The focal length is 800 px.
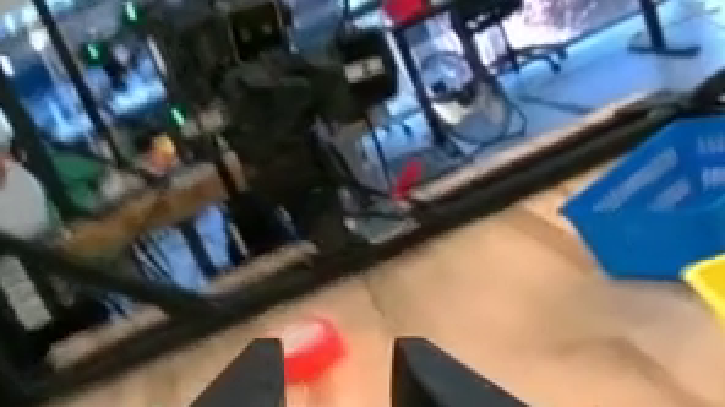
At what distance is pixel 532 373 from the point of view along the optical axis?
489mm

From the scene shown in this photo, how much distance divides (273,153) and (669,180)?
32.9 cm

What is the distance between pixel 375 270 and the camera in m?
0.753

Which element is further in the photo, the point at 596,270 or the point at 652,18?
the point at 652,18

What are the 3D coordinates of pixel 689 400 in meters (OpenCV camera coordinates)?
(0.161, 0.099, 0.410)

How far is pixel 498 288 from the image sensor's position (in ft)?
2.030

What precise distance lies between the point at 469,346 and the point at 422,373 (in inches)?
18.10

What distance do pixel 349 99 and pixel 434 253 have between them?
183 millimetres

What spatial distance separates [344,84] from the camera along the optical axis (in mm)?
625

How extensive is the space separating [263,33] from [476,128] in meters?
3.059

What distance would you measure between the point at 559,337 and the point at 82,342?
1.724 feet

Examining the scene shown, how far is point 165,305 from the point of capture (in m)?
0.751

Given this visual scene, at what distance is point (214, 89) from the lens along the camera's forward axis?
23.23 inches

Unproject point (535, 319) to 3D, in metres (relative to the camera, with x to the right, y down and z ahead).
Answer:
(0.115, 0.079, 0.551)

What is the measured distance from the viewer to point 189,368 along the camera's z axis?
698 millimetres

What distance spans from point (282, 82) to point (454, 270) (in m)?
0.218

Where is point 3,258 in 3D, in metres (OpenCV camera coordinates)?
(-0.349, 0.053, 0.743)

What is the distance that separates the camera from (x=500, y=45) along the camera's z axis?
388.7 cm

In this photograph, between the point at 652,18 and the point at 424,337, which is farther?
the point at 652,18

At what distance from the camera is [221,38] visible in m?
0.608
